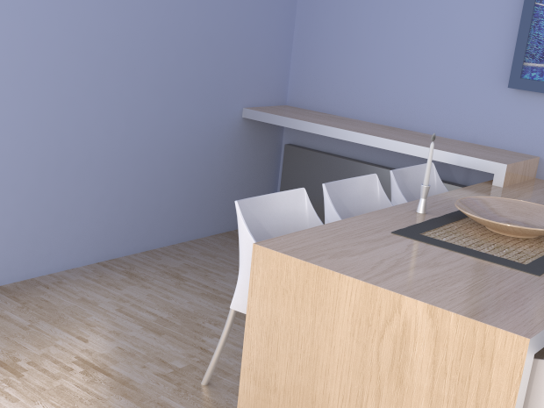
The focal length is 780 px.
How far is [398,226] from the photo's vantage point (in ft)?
10.2

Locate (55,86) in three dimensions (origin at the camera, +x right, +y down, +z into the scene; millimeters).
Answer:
(-1092, -591, 3966)

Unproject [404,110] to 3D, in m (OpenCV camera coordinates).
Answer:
(0.83, -0.58, 4.91)

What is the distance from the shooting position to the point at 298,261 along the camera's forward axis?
2591 mm

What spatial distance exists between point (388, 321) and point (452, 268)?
39 cm

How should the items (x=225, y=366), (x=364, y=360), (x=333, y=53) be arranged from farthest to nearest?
(x=333, y=53)
(x=225, y=366)
(x=364, y=360)

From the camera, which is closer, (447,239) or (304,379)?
(304,379)

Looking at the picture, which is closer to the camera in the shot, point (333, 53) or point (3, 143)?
point (3, 143)

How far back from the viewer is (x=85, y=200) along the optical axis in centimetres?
428

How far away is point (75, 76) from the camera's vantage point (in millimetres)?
4048

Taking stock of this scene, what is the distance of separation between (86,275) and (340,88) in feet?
6.87

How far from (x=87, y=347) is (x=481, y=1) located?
114 inches

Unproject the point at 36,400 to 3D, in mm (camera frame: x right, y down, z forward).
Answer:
(-893, 745, 2913)

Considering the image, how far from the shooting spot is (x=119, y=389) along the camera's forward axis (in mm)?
3060

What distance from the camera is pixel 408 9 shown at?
189 inches

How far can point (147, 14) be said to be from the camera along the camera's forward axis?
4326mm

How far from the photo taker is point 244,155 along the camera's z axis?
5.25 m

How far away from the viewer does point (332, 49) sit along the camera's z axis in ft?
17.0

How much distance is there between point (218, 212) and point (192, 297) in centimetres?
119

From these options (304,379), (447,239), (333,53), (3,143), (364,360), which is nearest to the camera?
(364,360)

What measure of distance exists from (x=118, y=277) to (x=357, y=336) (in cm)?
209

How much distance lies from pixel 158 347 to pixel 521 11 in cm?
270

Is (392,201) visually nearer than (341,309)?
No
